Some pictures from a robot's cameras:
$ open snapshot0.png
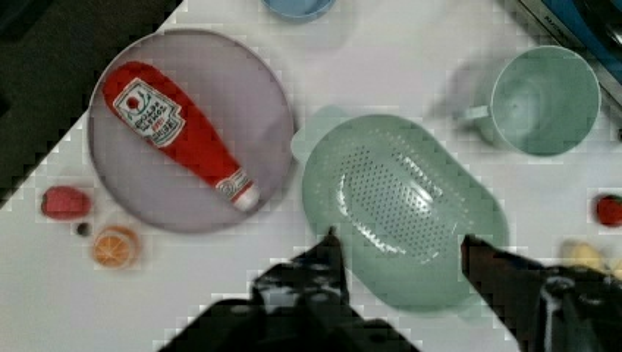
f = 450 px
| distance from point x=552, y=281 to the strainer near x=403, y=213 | 40.1 cm |
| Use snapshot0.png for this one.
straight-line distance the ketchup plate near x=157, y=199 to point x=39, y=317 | 21.4 cm |
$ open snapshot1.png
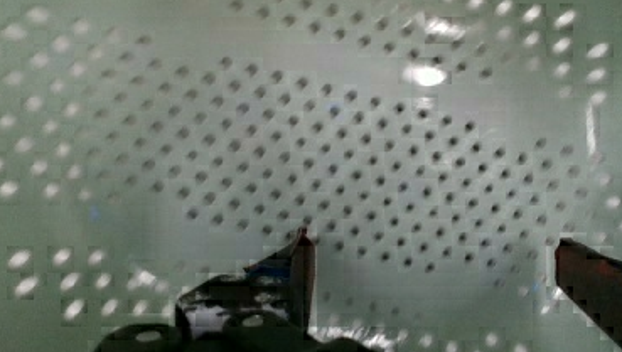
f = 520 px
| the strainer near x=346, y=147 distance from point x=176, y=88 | 6.3 cm |
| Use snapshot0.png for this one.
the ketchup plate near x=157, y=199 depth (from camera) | 56.4 cm |
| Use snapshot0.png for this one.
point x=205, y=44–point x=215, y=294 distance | 31.5 cm |
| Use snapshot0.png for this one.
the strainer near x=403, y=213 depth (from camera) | 52.4 cm |
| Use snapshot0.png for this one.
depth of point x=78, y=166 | 57.6 cm |
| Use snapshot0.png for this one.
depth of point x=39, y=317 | 57.0 cm |
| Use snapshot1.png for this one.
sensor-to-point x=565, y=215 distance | 18.1 cm |
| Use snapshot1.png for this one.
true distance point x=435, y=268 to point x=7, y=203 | 15.2 cm |
